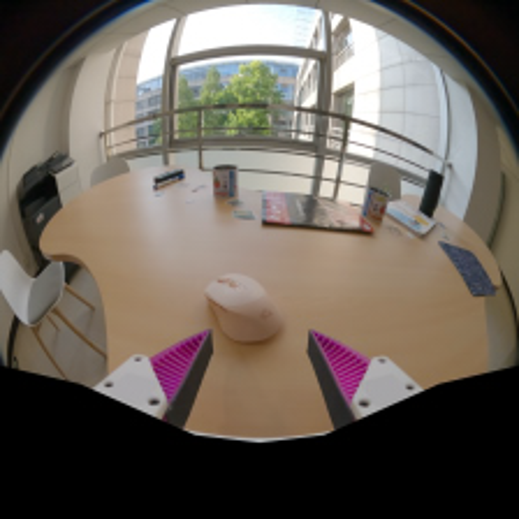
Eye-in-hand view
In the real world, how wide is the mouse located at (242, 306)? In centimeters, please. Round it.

7 cm.

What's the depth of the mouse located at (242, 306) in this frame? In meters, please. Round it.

0.22 m.

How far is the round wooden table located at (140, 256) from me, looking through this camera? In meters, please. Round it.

0.34 m.

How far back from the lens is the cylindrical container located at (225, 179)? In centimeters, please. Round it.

52 cm.

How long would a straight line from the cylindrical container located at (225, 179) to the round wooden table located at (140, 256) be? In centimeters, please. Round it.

31 cm.

